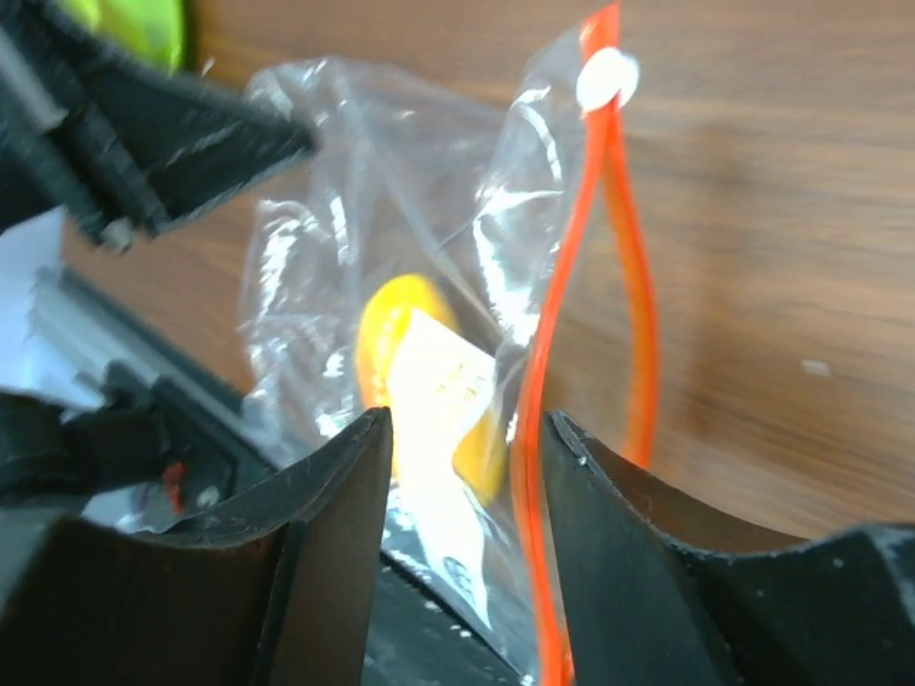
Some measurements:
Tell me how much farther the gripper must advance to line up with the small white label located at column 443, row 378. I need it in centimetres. 6.9 centimetres
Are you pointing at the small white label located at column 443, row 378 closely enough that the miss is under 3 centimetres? no
